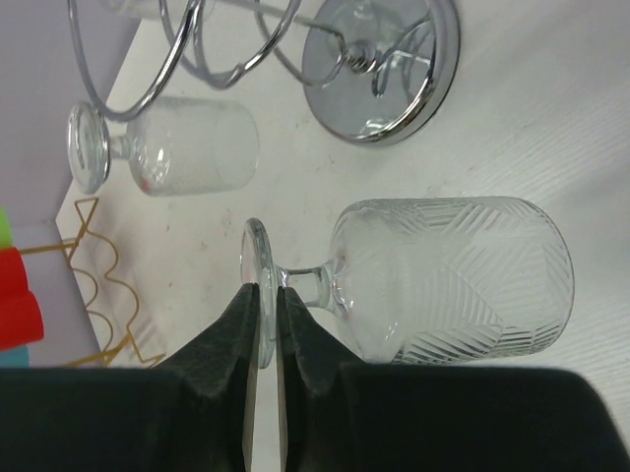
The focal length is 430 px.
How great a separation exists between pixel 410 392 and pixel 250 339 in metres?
0.076

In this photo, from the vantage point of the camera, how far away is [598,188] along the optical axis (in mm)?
291

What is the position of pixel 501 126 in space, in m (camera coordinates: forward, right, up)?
(0.323, 0.135, 0.080)

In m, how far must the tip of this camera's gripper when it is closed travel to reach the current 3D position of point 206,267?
0.470

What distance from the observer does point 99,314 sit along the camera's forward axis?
88.8 cm

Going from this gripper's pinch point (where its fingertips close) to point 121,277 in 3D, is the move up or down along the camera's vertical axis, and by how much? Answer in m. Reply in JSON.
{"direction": "down", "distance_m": 0.063}

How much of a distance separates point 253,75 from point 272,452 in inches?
18.71

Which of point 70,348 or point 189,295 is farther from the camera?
point 70,348

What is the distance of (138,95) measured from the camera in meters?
0.654

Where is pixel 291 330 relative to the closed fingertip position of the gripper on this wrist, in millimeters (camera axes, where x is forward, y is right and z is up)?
(-51, 12, -4)

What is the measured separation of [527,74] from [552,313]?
214mm

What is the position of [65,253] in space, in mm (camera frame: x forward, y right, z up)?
(975, -601, -42)

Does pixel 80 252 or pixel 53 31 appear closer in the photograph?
pixel 53 31

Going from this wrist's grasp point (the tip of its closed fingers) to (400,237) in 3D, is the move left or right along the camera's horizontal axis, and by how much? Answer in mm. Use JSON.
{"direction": "right", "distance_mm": 48}

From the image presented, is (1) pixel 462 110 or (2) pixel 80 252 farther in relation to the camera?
(2) pixel 80 252

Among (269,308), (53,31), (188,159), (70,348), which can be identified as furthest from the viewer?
(70,348)

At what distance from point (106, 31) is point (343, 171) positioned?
47.1cm

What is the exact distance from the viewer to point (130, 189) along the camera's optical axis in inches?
28.19

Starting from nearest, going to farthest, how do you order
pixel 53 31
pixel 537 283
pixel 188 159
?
1. pixel 537 283
2. pixel 188 159
3. pixel 53 31

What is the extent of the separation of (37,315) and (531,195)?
0.642m

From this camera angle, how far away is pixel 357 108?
1.233 feet

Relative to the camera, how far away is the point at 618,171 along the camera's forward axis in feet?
0.929

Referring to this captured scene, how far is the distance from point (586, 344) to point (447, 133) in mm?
180

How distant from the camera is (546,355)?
1.069ft

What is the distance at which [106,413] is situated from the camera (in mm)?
29

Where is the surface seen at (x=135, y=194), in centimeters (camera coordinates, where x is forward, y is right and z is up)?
(70.8, -30.9, 7.2)

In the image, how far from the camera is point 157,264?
68.9 centimetres
